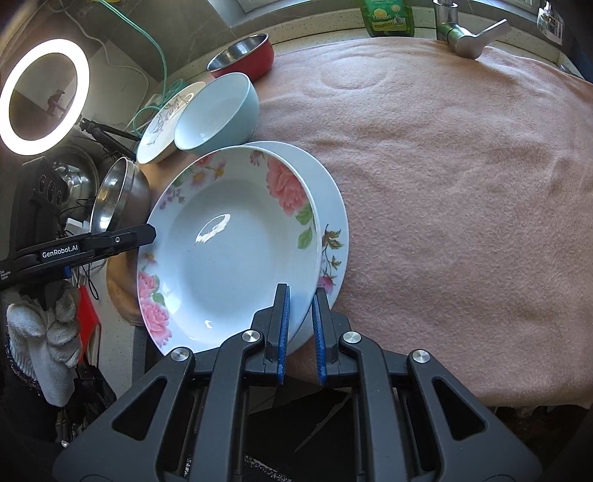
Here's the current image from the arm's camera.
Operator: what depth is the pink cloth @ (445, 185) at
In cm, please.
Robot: The pink cloth @ (445, 185) sits about 15 cm away.
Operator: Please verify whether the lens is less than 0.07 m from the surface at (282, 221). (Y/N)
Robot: N
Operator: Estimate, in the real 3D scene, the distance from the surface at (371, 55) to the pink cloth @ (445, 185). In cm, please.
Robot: Close to 22 cm.
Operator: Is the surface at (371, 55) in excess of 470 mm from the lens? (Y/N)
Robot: N
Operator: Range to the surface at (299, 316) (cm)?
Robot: Around 12 cm.
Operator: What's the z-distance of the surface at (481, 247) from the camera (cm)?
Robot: Estimated at 13 cm.
